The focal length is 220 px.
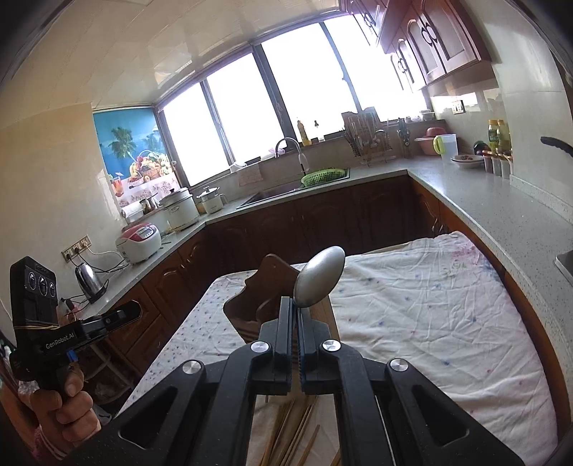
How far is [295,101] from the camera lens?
1.64 m

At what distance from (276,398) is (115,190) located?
79.52 inches

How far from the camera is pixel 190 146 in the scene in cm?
207.5

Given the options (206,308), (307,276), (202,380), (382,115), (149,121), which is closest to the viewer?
(202,380)

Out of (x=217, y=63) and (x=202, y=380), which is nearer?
(x=202, y=380)

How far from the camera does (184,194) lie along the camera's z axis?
1.55m

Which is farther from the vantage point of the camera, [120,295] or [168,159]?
[168,159]

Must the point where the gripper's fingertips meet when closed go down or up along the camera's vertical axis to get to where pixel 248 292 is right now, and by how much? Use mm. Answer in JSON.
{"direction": "down", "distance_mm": 39}

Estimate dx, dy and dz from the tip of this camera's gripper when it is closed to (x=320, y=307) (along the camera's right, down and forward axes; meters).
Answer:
(0.037, 0.041, 0.141)

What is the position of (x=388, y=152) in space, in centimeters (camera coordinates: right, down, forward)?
(69.3, -66.2, 135.3)

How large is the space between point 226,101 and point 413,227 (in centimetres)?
198.6

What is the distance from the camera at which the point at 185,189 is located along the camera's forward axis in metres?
1.57

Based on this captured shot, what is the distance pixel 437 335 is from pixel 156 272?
4.279 ft

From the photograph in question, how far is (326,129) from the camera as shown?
1.66m

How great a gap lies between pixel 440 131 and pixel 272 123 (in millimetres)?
1421

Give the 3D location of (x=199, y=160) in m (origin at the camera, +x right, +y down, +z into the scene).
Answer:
(-0.995, -0.927, 2.137)

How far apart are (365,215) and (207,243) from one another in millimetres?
1113

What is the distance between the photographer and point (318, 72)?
1.46 m

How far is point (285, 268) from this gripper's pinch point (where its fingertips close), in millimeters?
172

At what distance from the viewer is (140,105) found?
162.6cm

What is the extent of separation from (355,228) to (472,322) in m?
1.08

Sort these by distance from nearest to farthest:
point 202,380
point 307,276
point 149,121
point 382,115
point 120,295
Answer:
1. point 202,380
2. point 307,276
3. point 120,295
4. point 382,115
5. point 149,121

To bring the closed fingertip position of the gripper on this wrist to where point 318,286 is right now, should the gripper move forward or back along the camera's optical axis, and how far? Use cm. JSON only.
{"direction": "back", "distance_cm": 2.3}

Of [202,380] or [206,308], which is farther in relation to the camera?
[206,308]

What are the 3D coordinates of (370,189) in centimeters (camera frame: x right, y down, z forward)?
(45.4, -32.1, 116.7)

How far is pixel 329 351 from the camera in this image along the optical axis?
2.92 inches

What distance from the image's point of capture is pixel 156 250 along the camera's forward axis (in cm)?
121.9
